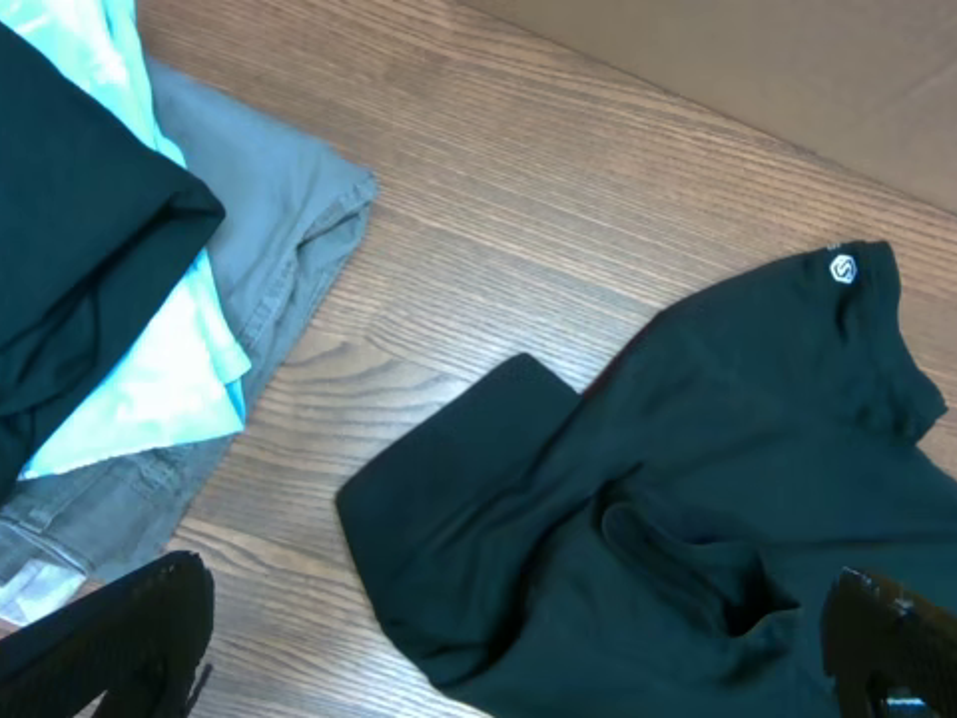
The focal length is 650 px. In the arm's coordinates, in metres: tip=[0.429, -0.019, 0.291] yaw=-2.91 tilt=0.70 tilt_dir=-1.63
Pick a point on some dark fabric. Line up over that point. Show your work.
Dark fabric: pixel (607, 537)
Going straight down, the gripper lands at: (400, 521)
Error right in the picture ≈ 0.122 m
Error up in the picture ≈ -0.008 m
Picture right, in the arm's axes = (cos(yaw), sin(yaw)) = (cos(-2.91), sin(-2.91)) = (-0.973, -0.230)
Picture up, in the arm's axes = (-sin(yaw), cos(yaw)) = (0.230, -0.973)
Move = error right * picture right + error up * picture up = 0.122 * (-0.973, -0.230) + (-0.008) * (0.230, -0.973) = (-0.121, -0.020) m
Goal = tip + move = (0.429, -0.019) + (-0.121, -0.020) = (0.308, -0.039) m
Length of the move = sqrt((-0.121)^2 + (-0.020)^2) = 0.123 m
Lined up to begin with (within 0.02 m)? 0.123 >= 0.02, so no
